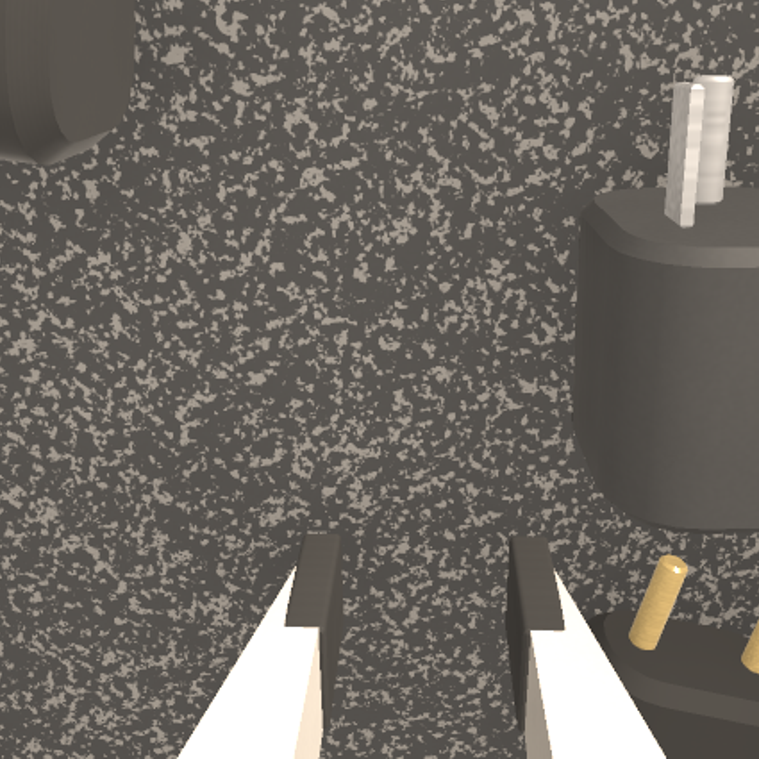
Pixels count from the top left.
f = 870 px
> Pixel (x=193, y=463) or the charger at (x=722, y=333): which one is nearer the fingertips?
pixel (x=193, y=463)
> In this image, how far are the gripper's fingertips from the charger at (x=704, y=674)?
4.5 centimetres
